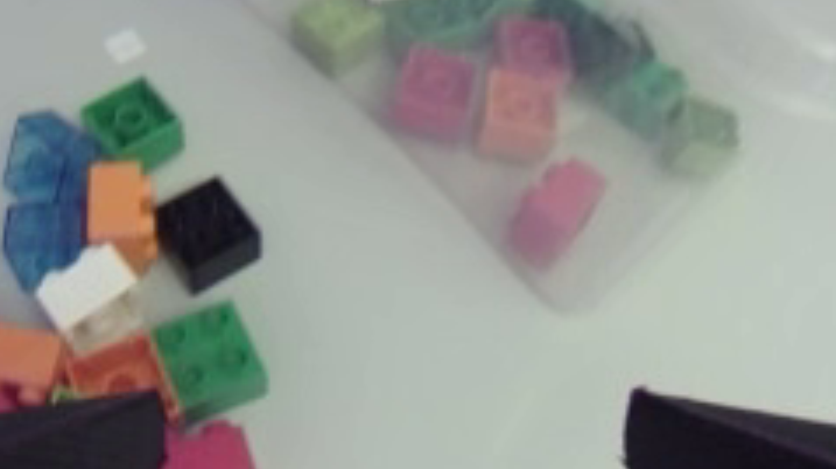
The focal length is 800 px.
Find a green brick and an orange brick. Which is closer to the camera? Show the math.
Green brick: at (208, 351), depth ≈ 25.9 cm
Orange brick: at (12, 365), depth ≈ 23.2 cm
Compare the depths: 23.2 < 25.9
Answer: orange brick
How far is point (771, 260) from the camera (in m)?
0.344
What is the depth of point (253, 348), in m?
0.263
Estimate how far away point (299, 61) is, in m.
0.367
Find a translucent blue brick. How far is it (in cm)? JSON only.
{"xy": [43, 222], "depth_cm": 26.7}
